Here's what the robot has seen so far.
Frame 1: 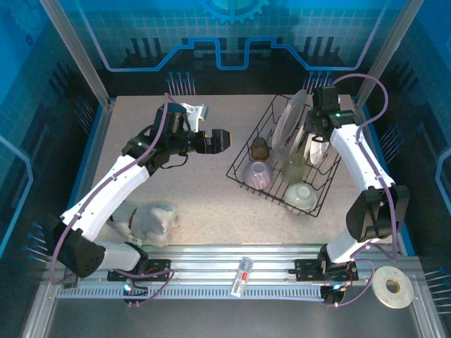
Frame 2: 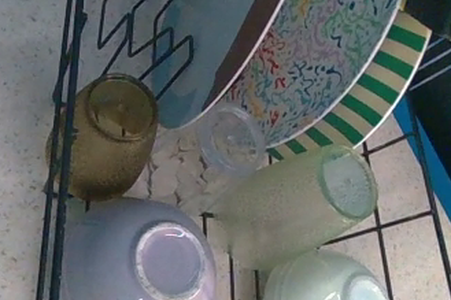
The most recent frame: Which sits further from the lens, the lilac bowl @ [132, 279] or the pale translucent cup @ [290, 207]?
the pale translucent cup

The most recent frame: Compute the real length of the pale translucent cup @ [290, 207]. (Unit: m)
0.136 m

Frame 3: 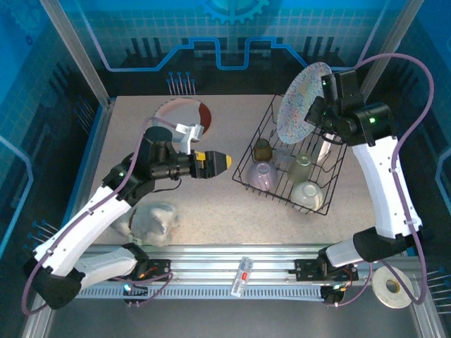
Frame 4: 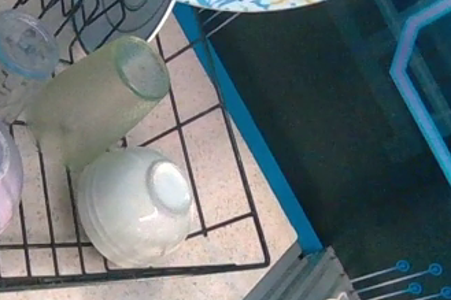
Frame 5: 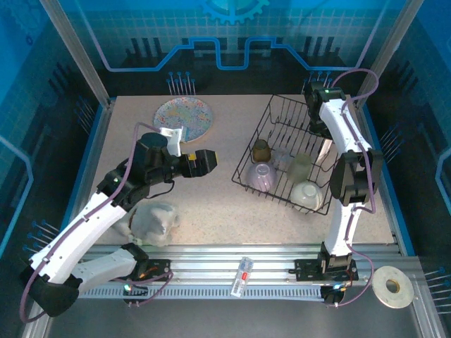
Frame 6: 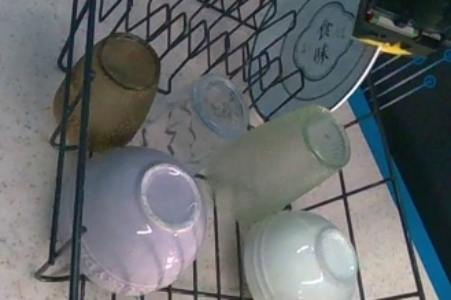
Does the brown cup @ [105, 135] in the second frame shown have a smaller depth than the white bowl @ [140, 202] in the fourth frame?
yep

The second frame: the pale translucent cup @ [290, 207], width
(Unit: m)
0.073 m

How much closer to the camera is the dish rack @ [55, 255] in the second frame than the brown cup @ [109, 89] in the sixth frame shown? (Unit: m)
0.109 m

